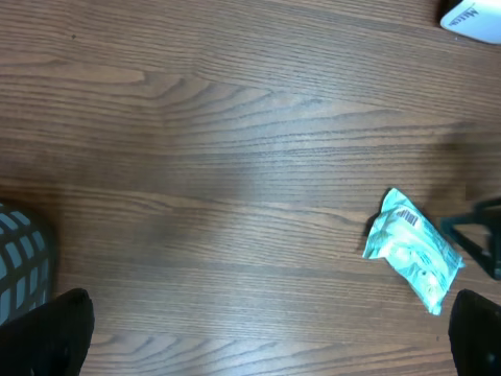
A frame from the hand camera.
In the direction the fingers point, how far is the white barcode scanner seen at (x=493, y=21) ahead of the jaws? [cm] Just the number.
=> 31.2
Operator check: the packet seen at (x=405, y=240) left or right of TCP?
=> right
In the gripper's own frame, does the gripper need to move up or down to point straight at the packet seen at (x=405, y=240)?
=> down
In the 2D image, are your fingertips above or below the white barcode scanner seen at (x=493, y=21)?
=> below
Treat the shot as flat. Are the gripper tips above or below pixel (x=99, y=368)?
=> above
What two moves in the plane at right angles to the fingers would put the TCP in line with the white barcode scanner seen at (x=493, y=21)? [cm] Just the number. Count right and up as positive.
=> 23.0, 7.5
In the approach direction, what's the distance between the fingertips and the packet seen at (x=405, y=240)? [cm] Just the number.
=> 24.1
